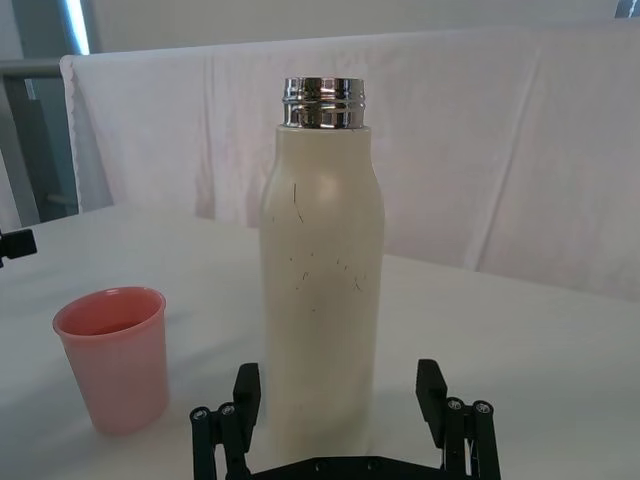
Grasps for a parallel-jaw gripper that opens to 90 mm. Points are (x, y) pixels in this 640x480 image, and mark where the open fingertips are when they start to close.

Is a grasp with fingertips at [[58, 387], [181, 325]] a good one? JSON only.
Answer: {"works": true}

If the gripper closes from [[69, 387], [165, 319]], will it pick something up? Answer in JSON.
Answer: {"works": true}

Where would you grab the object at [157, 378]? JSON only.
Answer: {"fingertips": [[41, 367], [184, 329]]}

